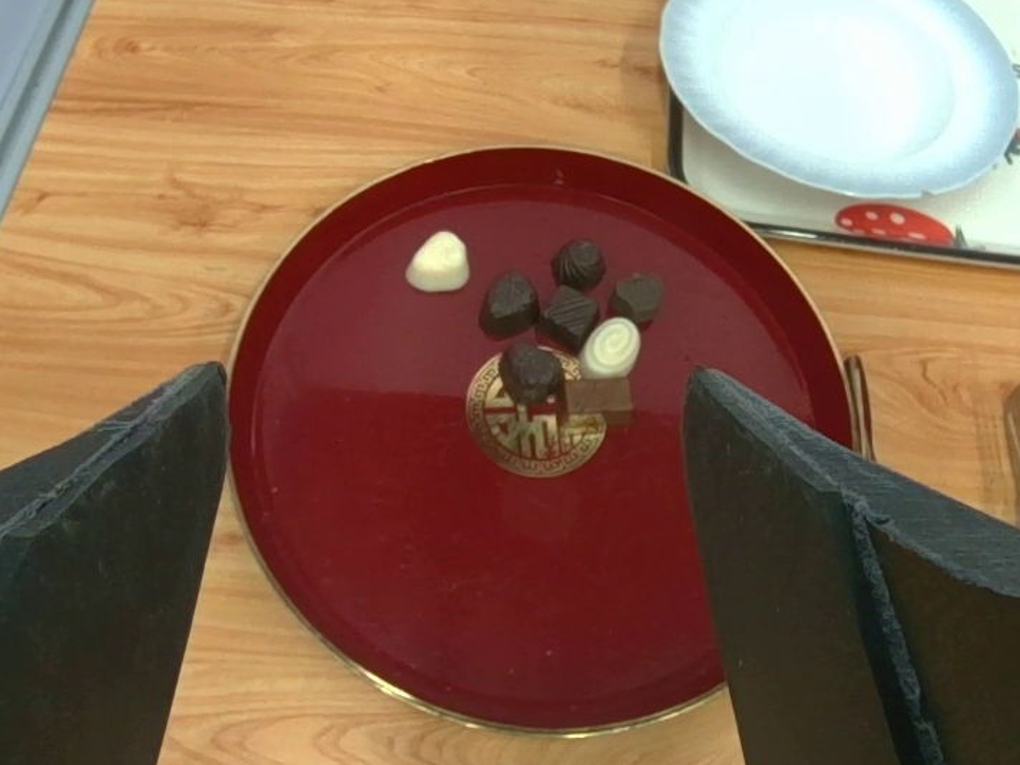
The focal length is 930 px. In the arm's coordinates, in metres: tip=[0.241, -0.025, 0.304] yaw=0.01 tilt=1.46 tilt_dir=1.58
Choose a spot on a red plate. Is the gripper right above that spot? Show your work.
Red plate: pixel (494, 585)
Going straight down, the gripper lands at: (442, 696)
Offset right in the image ≈ 0.022 m
Offset up in the image ≈ 0.049 m
Image right, in the arm's axes = (cos(yaw), sin(yaw)) = (cos(0.01), sin(0.01)) = (1.000, 0.010)
Image up, in the arm's axes = (-sin(yaw), cos(yaw)) = (-0.010, 1.000)
Move = offset right × image right + offset up × image up = 0.022 × (1.000, 0.010) + 0.049 × (-0.010, 1.000) = (0.022, 0.049) m
New position = tip + move = (0.241, -0.025) + (0.022, 0.049) = (0.263, 0.024) m
Distance to move = √(0.022² + 0.049²) = 0.054 m
Lined up (within 0.02 m)? 0.054 ≥ 0.02, so no
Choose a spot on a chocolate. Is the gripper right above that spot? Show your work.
Chocolate: pixel (507, 313)
Going straight down, the gripper lands at: (442, 696)
Offset right in the image ≈ 0.030 m
Offset up in the image ≈ 0.182 m
Image right, in the arm's axes = (cos(yaw), sin(yaw)) = (cos(0.01), sin(0.01)) = (1.000, 0.010)
Image up, in the arm's axes = (-sin(yaw), cos(yaw)) = (-0.010, 1.000)
Move = offset right × image right + offset up × image up = 0.030 × (1.000, 0.010) + 0.182 × (-0.010, 1.000) = (0.028, 0.182) m
New position = tip + move = (0.241, -0.025) + (0.028, 0.182) = (0.269, 0.157) m
Distance to move = √(0.028² + 0.182²) = 0.184 m
Lined up (within 0.02 m)? 0.184 ≥ 0.02, so no
